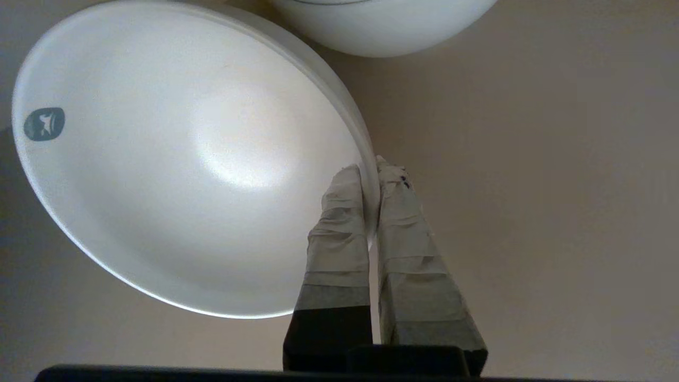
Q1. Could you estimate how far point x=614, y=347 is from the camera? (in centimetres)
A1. 25.9

